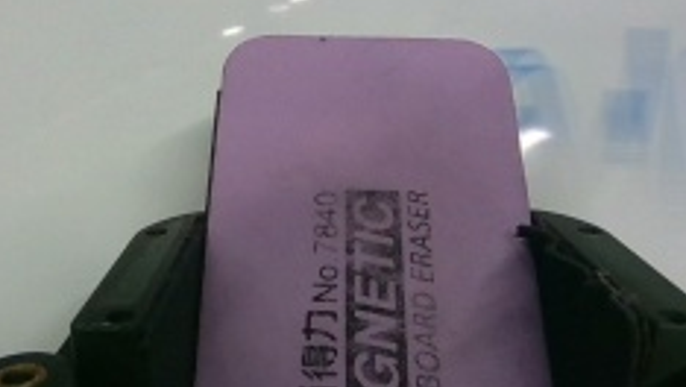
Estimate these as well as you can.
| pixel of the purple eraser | <373, 329> |
